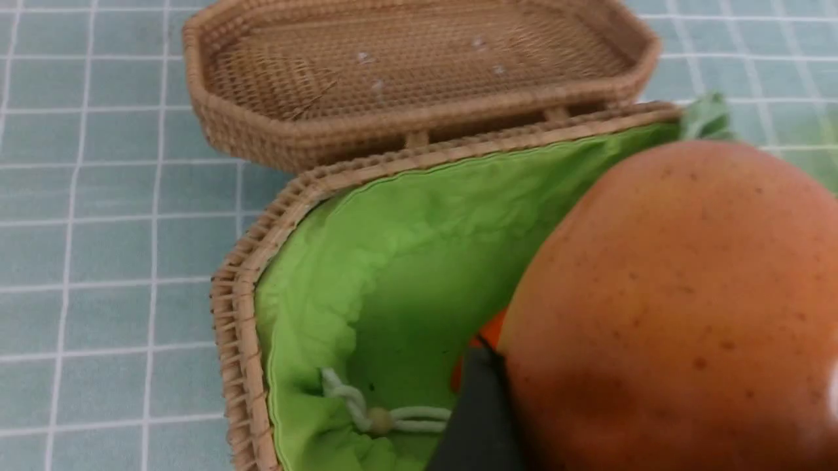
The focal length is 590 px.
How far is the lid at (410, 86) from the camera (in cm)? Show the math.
Physical size ≈ 26.0 cm
Edge pixels: (187, 86), (644, 86)
Size in pixels = 644 - 187 = 457 px
Depth = focal length × physical size / size in pixels = 590 × 26.0 / 457 = 33.6 cm
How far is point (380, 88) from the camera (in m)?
0.356
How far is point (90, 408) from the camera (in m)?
0.325
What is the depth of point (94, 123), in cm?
38.3
